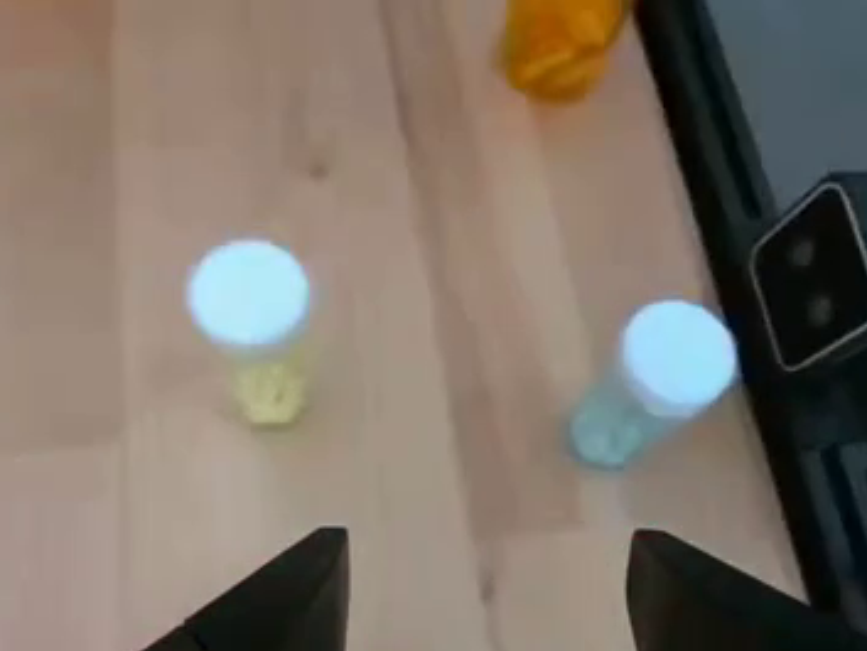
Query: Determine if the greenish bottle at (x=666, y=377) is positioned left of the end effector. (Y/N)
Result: N
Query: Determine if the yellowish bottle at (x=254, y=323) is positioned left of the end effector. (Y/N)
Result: Y
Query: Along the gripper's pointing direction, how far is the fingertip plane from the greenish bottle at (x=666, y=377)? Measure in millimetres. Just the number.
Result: 79
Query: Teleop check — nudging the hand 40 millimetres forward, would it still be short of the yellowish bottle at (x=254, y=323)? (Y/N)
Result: Y
